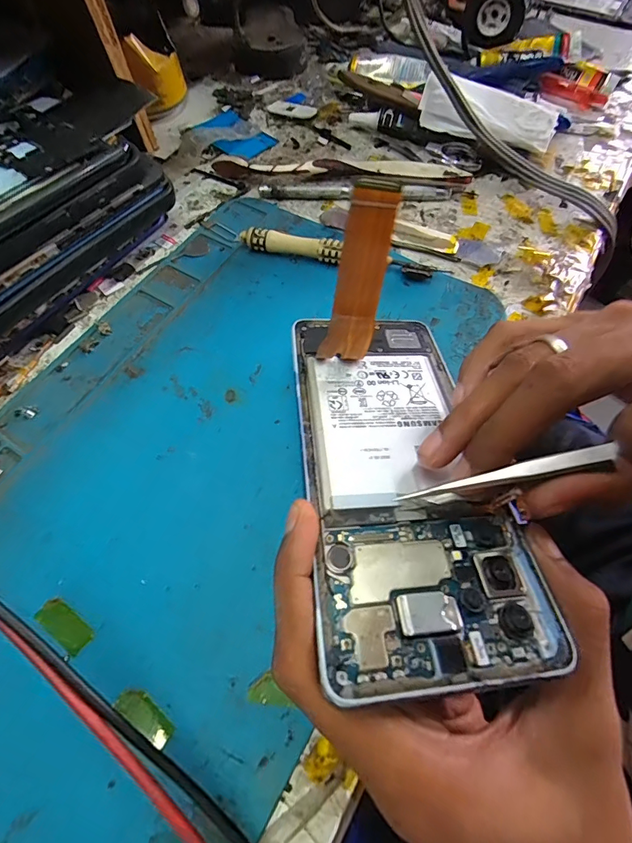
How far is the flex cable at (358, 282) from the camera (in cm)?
16.0
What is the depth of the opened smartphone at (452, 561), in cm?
16.3
